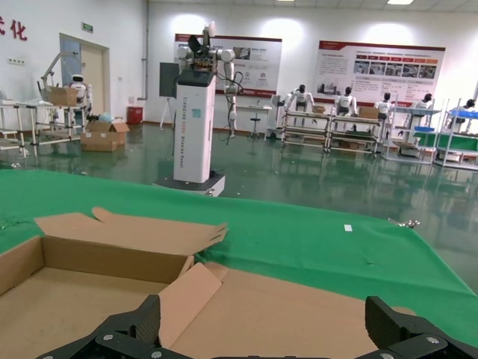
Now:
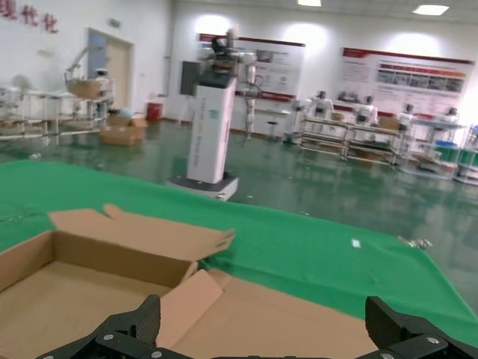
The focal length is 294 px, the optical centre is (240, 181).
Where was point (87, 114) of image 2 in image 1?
[64, 122]
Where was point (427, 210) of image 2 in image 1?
[411, 195]
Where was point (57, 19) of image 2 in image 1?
[24, 26]
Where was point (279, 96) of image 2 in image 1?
[260, 92]
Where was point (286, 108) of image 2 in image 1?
[267, 104]
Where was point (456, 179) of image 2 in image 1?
[436, 163]
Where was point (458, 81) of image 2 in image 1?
[431, 67]
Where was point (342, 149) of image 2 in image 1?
[325, 140]
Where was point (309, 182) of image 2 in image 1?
[295, 175]
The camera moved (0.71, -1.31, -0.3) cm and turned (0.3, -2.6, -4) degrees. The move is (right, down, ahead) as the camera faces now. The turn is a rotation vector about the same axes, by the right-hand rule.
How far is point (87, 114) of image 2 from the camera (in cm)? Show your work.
Match in image 1: (64, 122)
Lens distortion: small
With the camera's turn undone = (64, 122) rotated by (-0.3, 2.6, 4) degrees = (86, 114)
Disparity in x = 86 - 87 = -1 px, too small to triangulate
Estimated depth: about 525.9 cm
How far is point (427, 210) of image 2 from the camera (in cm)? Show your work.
Match in image 1: (411, 195)
Lens distortion: small
With the camera's turn undone = (411, 195) rotated by (-0.3, 2.6, 4) degrees = (428, 210)
Disparity in x = 428 - 427 = 1 px, too small to triangulate
Estimated depth: about 350.6 cm
